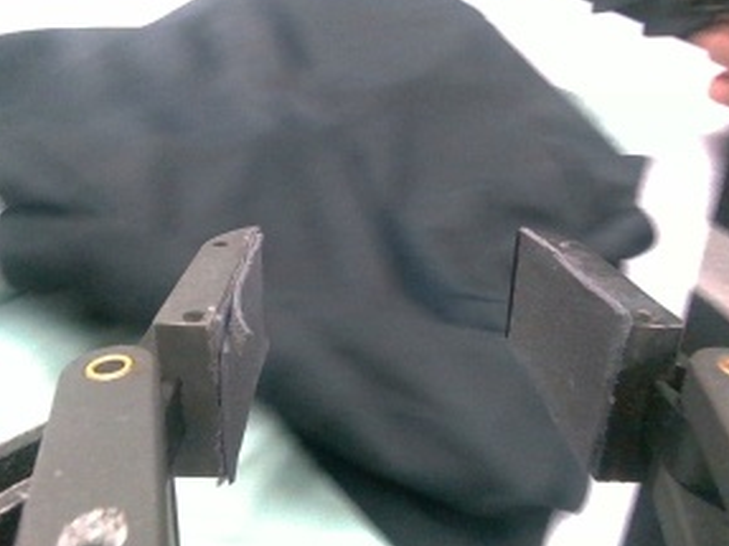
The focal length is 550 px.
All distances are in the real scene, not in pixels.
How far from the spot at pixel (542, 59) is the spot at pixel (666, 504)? Roughly 14.6 inches.
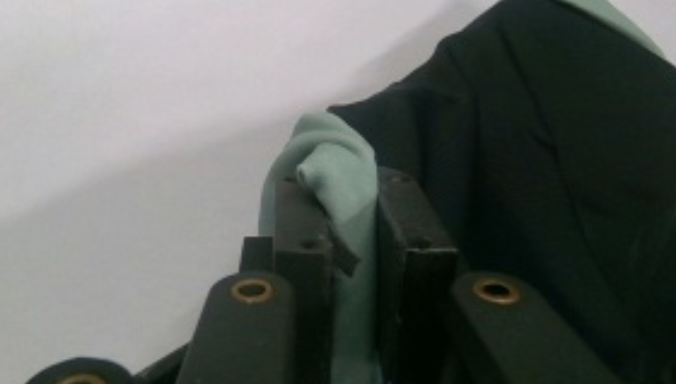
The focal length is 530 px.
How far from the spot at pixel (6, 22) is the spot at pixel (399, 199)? Roughly 7.0 inches.
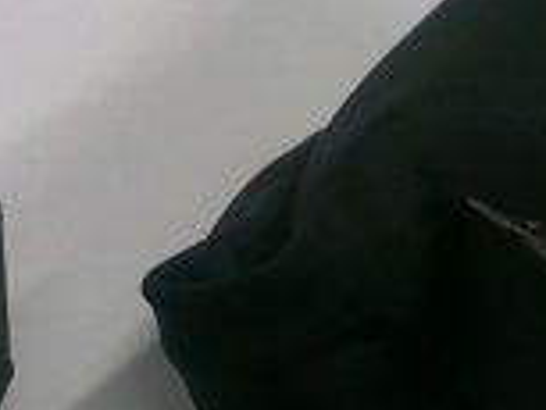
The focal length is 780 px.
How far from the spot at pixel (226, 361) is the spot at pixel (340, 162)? Roughly 1.3 inches.
